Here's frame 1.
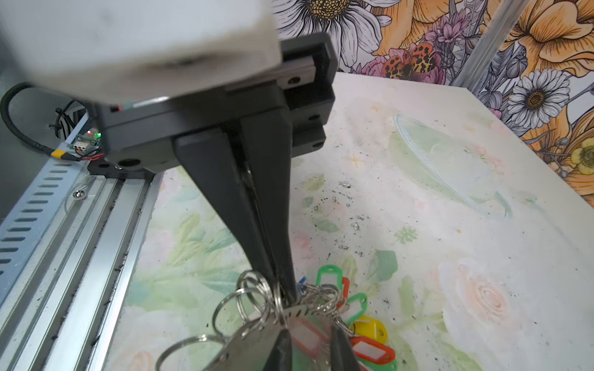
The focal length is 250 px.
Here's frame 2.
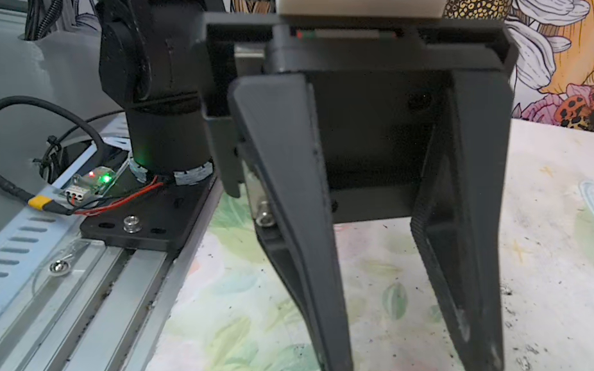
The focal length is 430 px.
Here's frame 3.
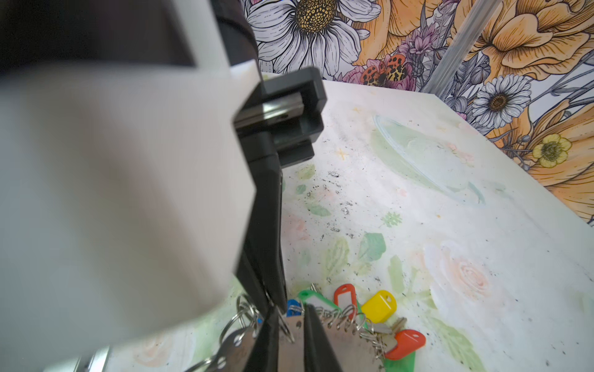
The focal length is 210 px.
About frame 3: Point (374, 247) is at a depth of 0.263 meters.
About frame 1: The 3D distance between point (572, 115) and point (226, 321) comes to 0.725 meters.
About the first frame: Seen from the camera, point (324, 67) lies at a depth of 0.117 meters.
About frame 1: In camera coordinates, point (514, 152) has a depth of 0.497 meters.
